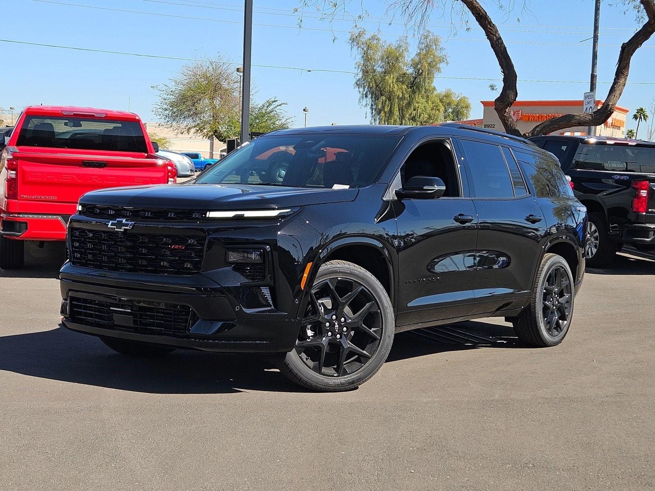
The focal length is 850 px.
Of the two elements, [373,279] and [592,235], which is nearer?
[373,279]

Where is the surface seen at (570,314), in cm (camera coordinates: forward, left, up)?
(768, -221, -63)

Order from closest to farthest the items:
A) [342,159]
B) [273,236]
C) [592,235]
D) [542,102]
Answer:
1. [273,236]
2. [342,159]
3. [592,235]
4. [542,102]

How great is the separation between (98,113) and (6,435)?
7273mm

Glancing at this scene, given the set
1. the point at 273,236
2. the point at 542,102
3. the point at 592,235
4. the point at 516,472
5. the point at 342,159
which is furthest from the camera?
the point at 542,102

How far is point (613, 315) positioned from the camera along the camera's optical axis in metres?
9.29

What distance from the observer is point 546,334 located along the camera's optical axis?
289 inches

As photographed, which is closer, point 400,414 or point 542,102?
point 400,414

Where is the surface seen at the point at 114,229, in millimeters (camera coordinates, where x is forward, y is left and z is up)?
(5238, 1321, 100)

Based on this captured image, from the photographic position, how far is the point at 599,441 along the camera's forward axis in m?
4.64

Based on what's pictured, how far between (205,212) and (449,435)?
189cm

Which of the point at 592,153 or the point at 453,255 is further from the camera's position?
the point at 592,153

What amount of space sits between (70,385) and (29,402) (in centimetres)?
44

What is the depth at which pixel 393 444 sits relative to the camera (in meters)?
4.42

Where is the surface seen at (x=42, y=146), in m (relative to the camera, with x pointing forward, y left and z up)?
(10.95, 3.69, 1.28)

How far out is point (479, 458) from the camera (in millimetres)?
4270

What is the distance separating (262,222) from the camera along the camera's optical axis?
500 centimetres

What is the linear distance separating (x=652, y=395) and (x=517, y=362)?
1.17 metres

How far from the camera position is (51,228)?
9.84m

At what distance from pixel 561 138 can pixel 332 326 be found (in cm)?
996

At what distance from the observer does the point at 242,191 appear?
539cm

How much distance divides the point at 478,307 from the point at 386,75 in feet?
189

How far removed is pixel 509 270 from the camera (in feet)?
22.3
